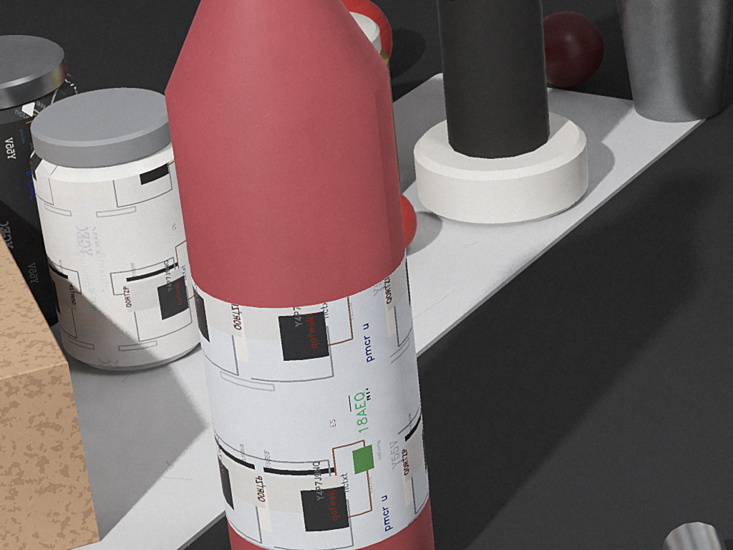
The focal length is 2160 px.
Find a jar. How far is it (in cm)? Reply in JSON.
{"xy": [114, 228], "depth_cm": 108.6}
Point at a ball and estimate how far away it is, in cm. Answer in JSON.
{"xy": [571, 49], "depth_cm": 139.3}
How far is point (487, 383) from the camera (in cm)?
108.6
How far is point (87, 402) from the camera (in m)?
1.10
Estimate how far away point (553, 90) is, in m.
1.42
